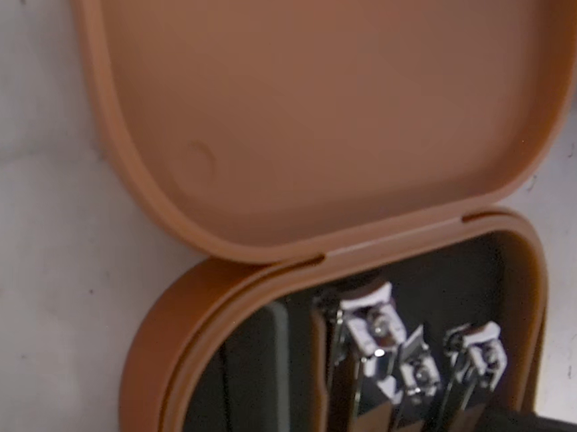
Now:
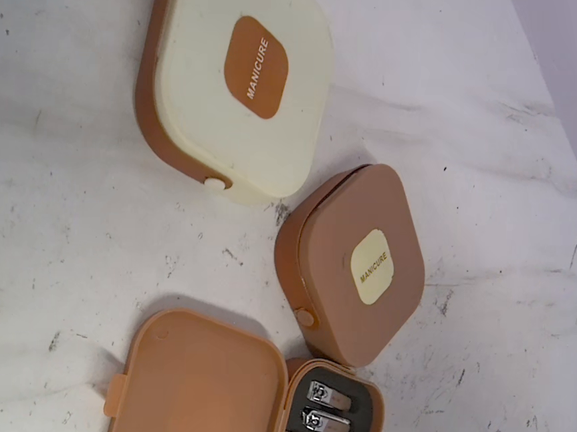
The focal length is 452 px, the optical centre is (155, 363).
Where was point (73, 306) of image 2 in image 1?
out of view
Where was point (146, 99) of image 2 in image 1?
out of view
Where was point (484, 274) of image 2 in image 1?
out of view
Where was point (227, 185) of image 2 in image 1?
out of view
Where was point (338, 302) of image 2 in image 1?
out of view
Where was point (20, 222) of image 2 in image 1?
out of view
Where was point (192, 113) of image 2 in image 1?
out of view
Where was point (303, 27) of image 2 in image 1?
out of view
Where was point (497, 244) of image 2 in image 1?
out of view
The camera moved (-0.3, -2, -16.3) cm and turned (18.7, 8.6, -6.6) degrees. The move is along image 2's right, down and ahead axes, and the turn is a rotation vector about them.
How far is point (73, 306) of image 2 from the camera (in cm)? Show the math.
Match in image 1: out of view, so can't triangulate
Depth by eye ≈ 22.6 cm
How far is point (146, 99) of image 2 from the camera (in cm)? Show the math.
Match in image 1: out of view, so can't triangulate
Depth by eye ≈ 22.0 cm
